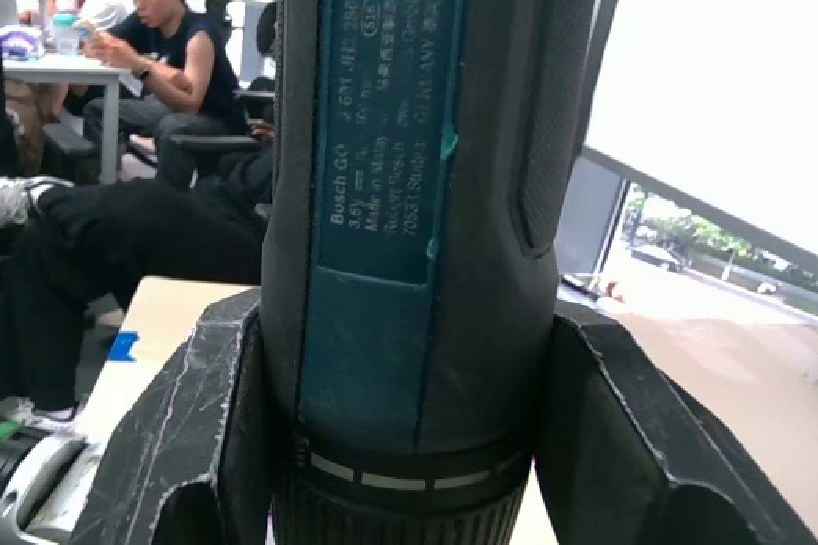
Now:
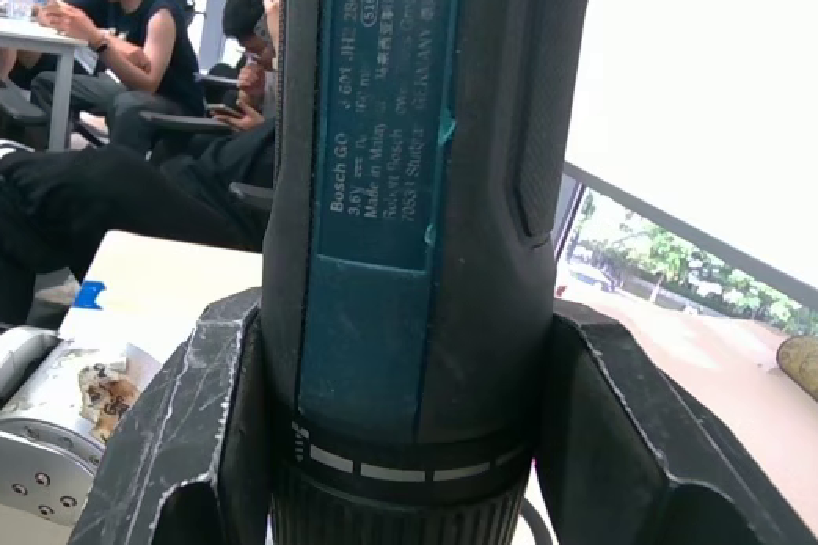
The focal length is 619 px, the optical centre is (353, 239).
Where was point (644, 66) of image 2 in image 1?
[681, 56]
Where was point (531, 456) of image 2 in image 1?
on the gripper
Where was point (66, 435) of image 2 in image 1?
hidden
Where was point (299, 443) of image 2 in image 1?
on the gripper
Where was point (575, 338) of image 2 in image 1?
on the gripper
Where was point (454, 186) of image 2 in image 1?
moved
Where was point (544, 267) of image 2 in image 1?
on the gripper
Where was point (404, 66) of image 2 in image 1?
moved
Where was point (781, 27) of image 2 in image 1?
out of view
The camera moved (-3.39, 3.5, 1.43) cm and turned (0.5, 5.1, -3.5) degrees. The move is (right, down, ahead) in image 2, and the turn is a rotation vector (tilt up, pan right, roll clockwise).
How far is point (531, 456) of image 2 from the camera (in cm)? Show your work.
Same point in image 1: it moves with the camera, so can't triangulate
Depth by eye ≈ 8.4 cm
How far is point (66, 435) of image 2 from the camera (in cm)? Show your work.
Same point in image 1: hidden, so can't triangulate
Depth by eye ≈ 20.4 cm
